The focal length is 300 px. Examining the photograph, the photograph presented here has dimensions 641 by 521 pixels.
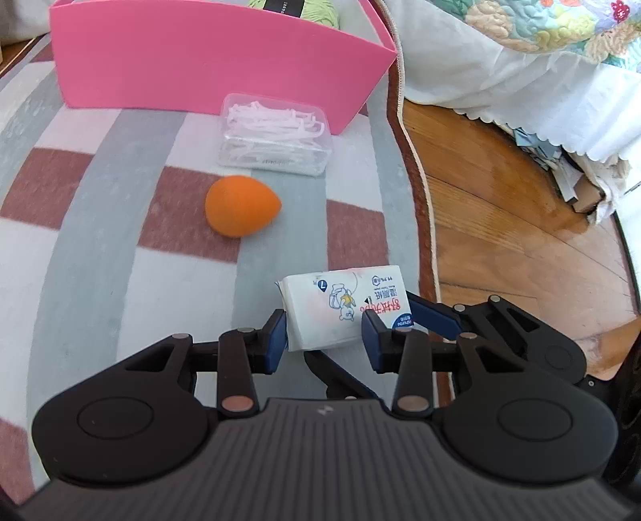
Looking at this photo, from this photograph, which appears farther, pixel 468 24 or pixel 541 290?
pixel 541 290

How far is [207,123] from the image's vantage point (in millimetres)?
228

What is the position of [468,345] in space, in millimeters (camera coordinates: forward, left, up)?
(86, -48, -32)

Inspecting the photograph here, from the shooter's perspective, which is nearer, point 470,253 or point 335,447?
point 335,447

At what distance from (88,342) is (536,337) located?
0.26 metres

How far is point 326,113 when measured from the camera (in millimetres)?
251

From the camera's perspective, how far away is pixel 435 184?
0.33 m

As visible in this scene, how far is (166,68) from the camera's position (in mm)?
177

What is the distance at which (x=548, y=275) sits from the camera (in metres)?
0.37

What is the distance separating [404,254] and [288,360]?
135mm

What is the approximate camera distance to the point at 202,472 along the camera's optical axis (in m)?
0.04

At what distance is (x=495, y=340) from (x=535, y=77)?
0.48 metres

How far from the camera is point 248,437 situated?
49 millimetres

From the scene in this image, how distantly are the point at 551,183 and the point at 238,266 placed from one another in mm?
751

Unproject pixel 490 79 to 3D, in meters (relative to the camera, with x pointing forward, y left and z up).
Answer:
(0.335, -0.246, 0.245)

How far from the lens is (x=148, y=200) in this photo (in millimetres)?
180

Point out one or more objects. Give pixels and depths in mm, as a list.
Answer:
- pink box (200, 60): 178 mm
- orange egg-shaped sponge (240, 211): 174 mm
- striped rug (80, 240): 148 mm

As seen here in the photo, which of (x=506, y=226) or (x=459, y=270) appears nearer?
(x=459, y=270)
